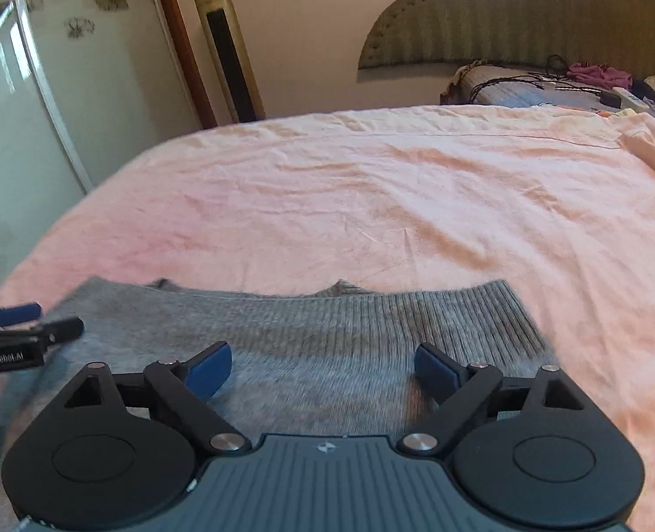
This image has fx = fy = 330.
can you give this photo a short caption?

gripper over grey knit fabric on a bed

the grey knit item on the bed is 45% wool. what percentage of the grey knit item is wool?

it's 45% wool.

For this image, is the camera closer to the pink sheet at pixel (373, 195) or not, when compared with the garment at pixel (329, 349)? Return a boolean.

False

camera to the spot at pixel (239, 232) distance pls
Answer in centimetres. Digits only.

30.3

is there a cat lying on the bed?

no, there's no cat on the bed.

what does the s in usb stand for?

serial

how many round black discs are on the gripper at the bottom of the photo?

there are two round black discs.

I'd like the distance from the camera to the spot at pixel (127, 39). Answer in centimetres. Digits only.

86.0

